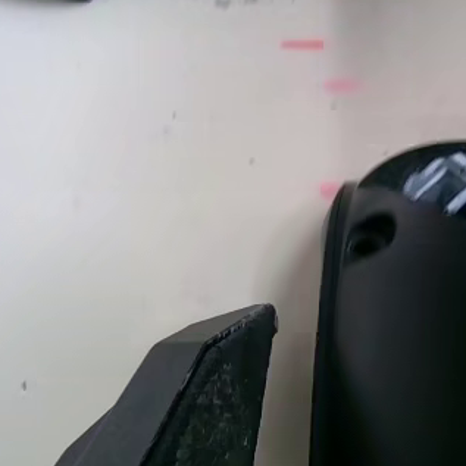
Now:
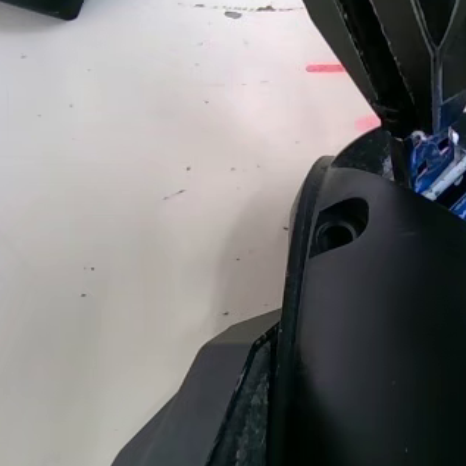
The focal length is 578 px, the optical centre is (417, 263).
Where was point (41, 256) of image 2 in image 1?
[46, 175]
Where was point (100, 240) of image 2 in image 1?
[97, 165]
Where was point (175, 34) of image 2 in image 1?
[173, 14]
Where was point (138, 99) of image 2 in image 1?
[138, 62]
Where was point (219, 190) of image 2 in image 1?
[201, 130]
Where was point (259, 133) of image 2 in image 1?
[238, 89]
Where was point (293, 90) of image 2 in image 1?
[269, 59]
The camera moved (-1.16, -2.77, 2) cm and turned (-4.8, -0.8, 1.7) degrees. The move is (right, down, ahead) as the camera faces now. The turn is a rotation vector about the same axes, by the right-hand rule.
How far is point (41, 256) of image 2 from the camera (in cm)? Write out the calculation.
Match in image 1: (46, 175)
Lens distortion: too large to triangulate
Depth: about 11.2 cm
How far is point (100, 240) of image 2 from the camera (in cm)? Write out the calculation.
Match in image 1: (97, 165)
Lens distortion: too large to triangulate
Depth: about 11.3 cm
